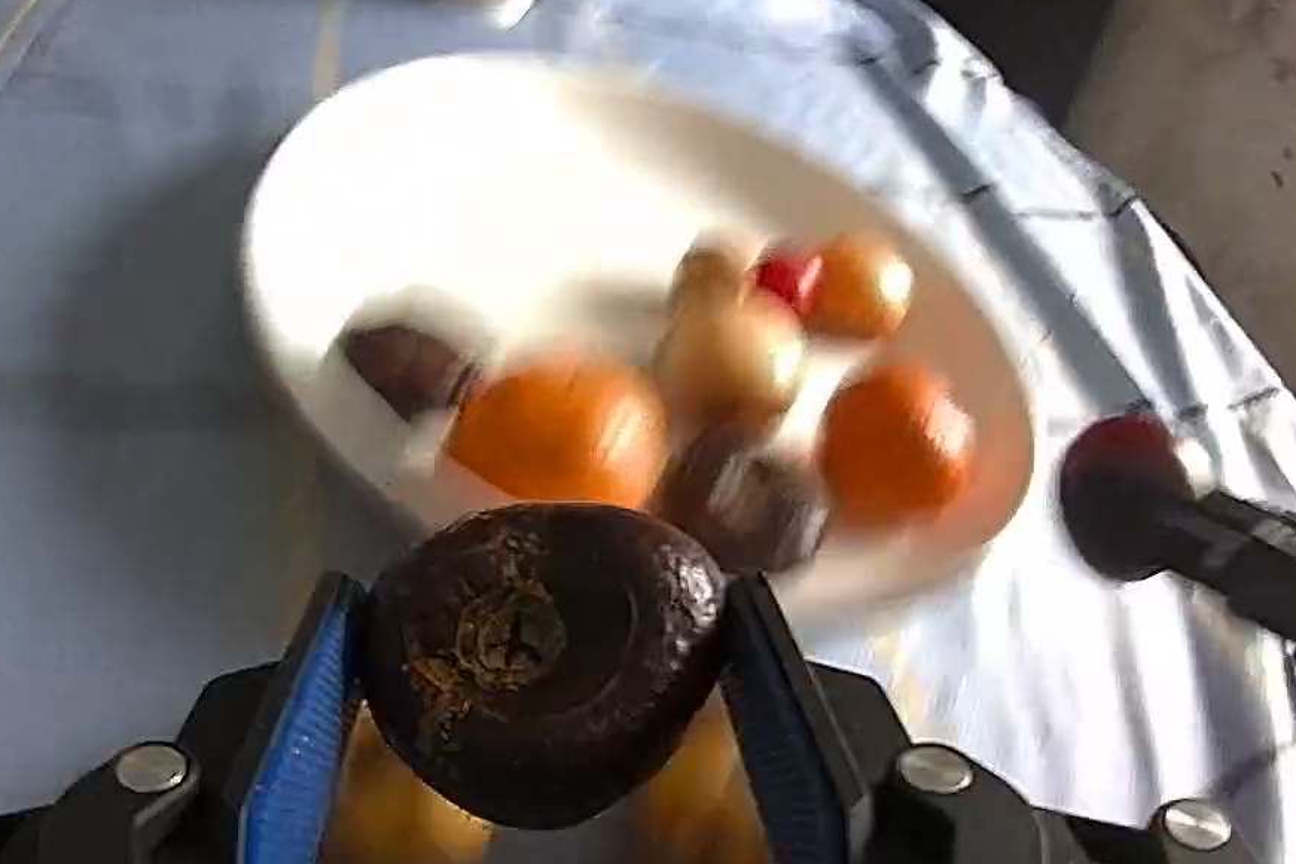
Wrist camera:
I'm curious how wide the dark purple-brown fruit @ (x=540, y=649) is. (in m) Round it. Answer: 0.04 m
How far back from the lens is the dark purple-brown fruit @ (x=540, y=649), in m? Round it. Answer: 0.11 m
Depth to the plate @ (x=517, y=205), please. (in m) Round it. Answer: 0.33 m
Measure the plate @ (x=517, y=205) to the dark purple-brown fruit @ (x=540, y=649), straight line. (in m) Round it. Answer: 0.24 m
